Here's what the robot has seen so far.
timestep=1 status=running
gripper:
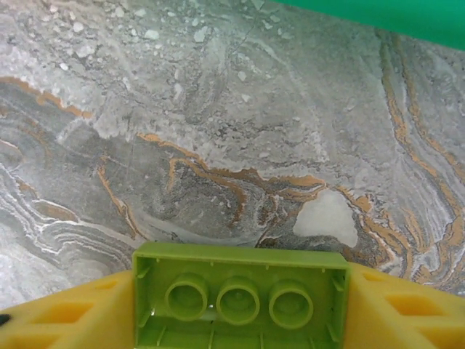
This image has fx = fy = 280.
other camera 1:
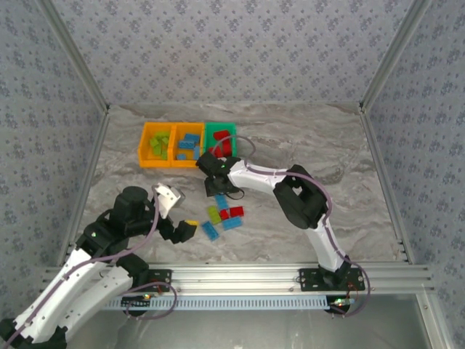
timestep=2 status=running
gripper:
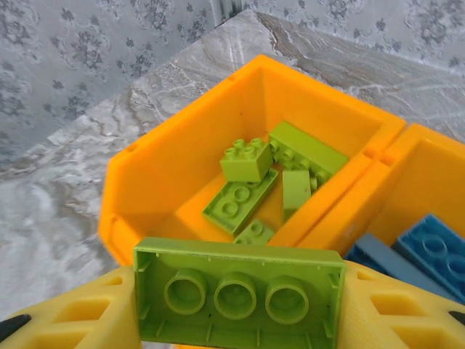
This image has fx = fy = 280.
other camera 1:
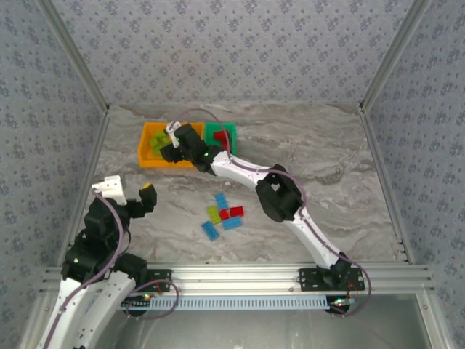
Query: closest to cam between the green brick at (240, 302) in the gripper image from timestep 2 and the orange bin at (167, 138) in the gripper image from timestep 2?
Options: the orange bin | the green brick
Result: the green brick
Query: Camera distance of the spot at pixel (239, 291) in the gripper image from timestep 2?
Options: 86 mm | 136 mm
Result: 86 mm
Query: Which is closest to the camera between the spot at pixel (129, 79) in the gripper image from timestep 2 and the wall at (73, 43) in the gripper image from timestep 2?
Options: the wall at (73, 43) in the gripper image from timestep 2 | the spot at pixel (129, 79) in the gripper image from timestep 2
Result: the wall at (73, 43) in the gripper image from timestep 2
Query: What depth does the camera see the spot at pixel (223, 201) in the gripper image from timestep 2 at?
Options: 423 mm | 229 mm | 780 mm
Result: 229 mm
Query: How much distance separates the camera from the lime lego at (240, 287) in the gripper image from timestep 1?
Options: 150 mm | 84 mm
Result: 84 mm
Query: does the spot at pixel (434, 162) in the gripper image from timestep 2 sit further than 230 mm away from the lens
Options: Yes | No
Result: No
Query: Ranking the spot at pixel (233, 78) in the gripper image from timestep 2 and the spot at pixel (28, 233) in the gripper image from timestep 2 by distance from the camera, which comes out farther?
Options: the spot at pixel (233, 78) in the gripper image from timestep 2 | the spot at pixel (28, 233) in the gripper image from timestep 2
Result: the spot at pixel (28, 233) in the gripper image from timestep 2
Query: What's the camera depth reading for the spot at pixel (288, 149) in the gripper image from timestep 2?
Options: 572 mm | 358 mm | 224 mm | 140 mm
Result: 224 mm
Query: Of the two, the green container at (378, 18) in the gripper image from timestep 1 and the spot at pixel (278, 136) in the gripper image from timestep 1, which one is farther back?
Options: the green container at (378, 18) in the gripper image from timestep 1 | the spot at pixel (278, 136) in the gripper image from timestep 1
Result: the spot at pixel (278, 136) in the gripper image from timestep 1
